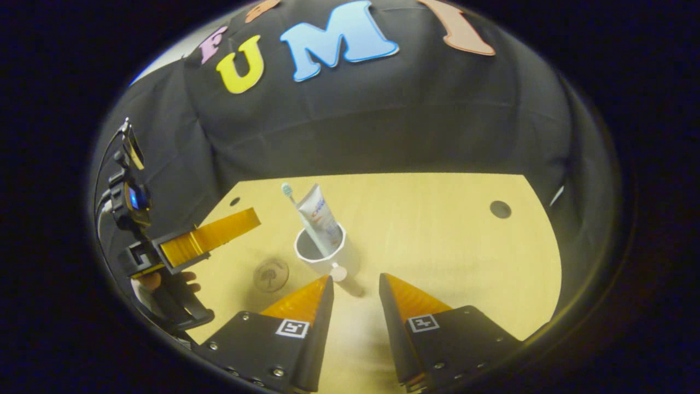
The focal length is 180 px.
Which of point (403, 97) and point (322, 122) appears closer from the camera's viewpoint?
point (403, 97)

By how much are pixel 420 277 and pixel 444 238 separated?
9.4cm

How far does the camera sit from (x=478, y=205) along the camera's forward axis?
306 mm

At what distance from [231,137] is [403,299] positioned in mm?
994

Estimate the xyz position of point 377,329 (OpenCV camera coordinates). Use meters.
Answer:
(0.046, 0.185, 0.202)

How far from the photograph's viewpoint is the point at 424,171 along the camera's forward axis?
19.53 inches

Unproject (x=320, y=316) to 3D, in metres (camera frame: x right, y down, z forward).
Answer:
(-0.015, 0.069, 0.091)

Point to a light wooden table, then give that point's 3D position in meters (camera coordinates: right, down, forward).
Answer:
(438, 247), at (0.159, 0.064, 0.276)

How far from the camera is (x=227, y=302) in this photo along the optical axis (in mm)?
279

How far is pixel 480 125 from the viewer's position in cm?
31.9

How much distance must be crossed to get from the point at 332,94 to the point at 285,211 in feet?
1.322

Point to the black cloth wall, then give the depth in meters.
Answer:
(356, 109), 0.429 meters

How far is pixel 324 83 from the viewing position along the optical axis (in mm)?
391

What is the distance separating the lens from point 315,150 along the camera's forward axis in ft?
1.949

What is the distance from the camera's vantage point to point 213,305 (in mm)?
281

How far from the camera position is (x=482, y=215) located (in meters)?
0.286

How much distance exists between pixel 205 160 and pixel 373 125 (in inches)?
43.15

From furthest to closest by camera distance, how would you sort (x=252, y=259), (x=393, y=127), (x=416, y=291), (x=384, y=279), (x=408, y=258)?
(x=393, y=127)
(x=252, y=259)
(x=408, y=258)
(x=384, y=279)
(x=416, y=291)

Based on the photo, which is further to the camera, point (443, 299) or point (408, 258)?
point (408, 258)
